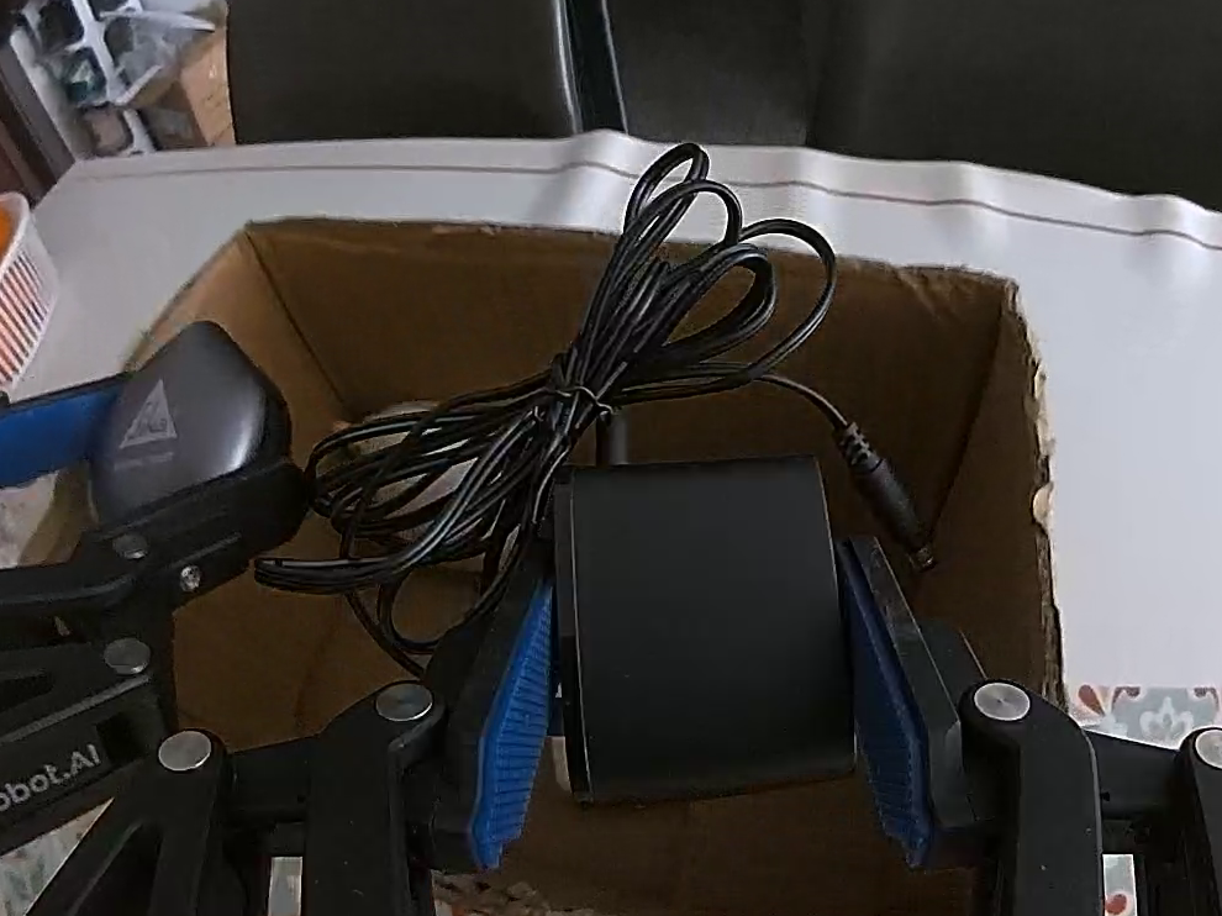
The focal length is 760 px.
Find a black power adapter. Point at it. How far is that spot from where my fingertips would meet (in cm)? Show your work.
Where the fingertips would meet: pixel (706, 572), depth: about 12.9 cm
Black power adapter: pixel (699, 584), depth: about 10.4 cm
Ahead = object depth - fingertip depth = 10.4 - 12.9 = -2.5 cm
Right of the fingertips: about -0.1 cm
Down from the fingertips: about -0.5 cm
Distance = sqrt(ahead^2 + right^2 + down^2) = sqrt((-2.5)^2 + (-0.1)^2 + (-0.5)^2) = 2.6 cm
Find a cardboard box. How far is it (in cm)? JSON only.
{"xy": [363, 317], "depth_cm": 22.4}
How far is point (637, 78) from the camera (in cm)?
185.1
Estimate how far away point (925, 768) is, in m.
0.07
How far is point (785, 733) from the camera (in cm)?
9.5
